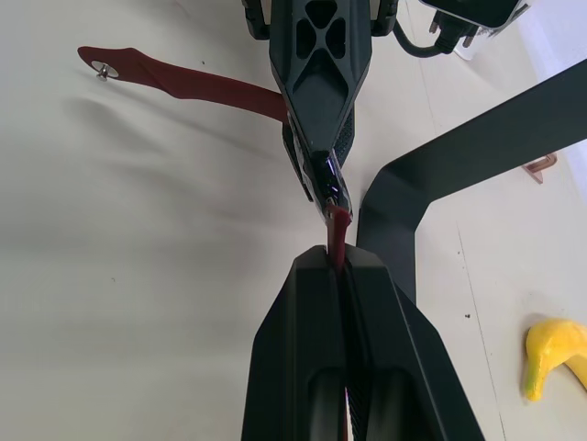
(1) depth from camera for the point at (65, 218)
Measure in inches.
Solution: About 5.1in.
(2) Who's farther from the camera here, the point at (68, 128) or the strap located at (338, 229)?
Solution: The more distant is the point at (68, 128).
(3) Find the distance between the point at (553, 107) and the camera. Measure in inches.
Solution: 6.4in from the camera.
